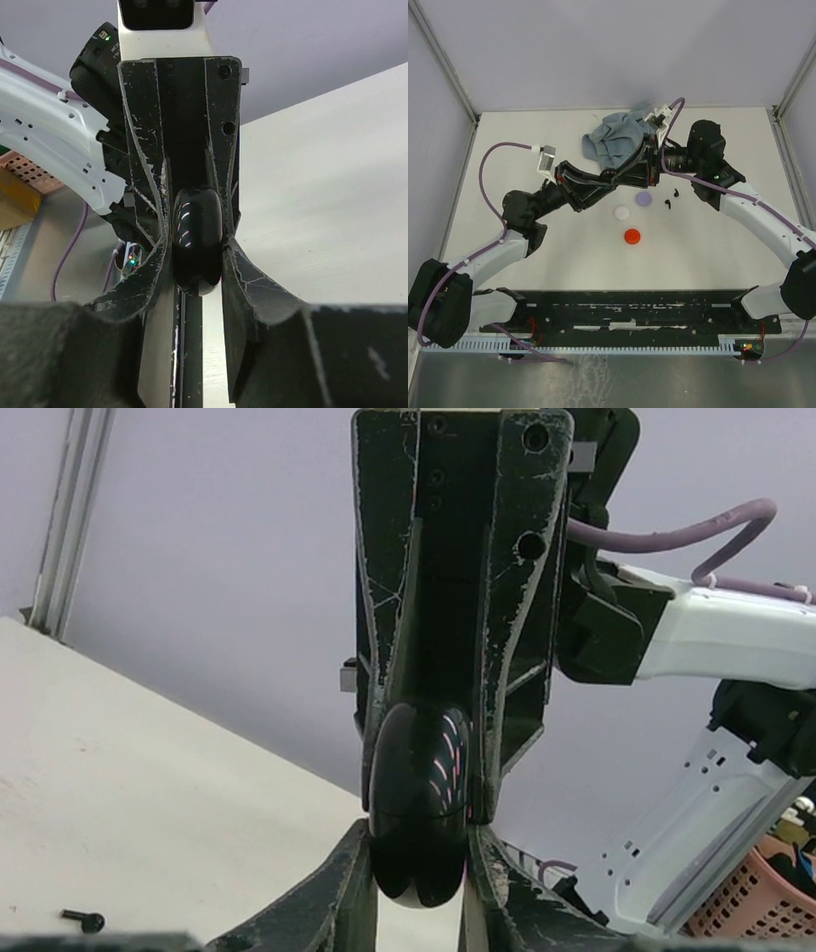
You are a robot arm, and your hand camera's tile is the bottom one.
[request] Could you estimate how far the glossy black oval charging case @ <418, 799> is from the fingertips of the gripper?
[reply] 1.0 inches
